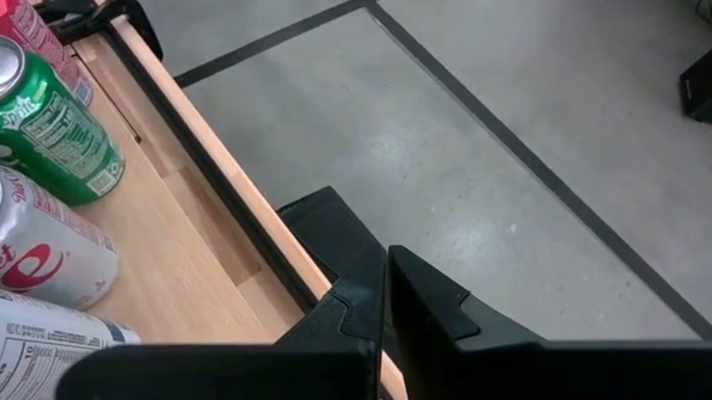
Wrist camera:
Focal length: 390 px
Where along the depth axis is the point at [433, 295], counting from the camera?
A. 12 centimetres
B. 7 centimetres
=> B
Need the closer of the point at [535, 51] and the point at [557, 177] to the camera.
A. the point at [557, 177]
B. the point at [535, 51]
=> A
What is the distance between the camera and the point at [464, 223]?
A. 38 centimetres
B. 73 centimetres
C. 142 centimetres
=> C
Check whether the distance from the camera to the point at [514, 28] exceeds 400 centimetres.
A. Yes
B. No
=> B
Estimate the camera's range to the point at [668, 229].
A. 101 centimetres
B. 146 centimetres
C. 70 centimetres
D. 48 centimetres
=> B
Give the depth of the point at [403, 231] relative to the camera.
A. 72 centimetres
B. 269 centimetres
C. 139 centimetres
=> C
